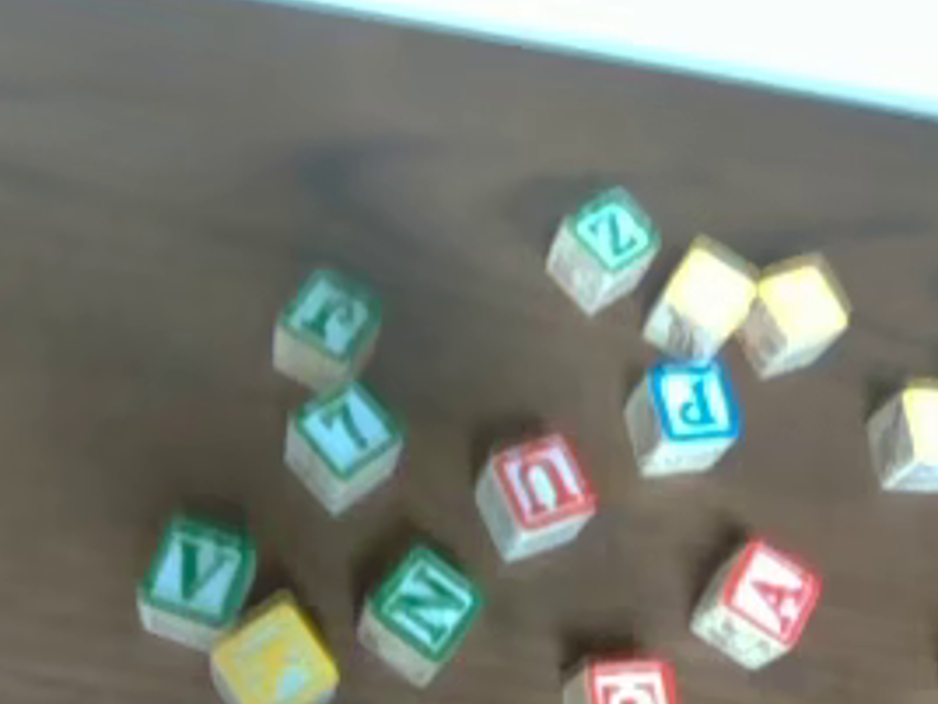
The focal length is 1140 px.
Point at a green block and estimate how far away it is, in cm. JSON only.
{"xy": [428, 604], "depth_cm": 37.2}
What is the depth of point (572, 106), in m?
0.524
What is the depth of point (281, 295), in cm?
45.3
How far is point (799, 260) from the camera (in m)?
0.503
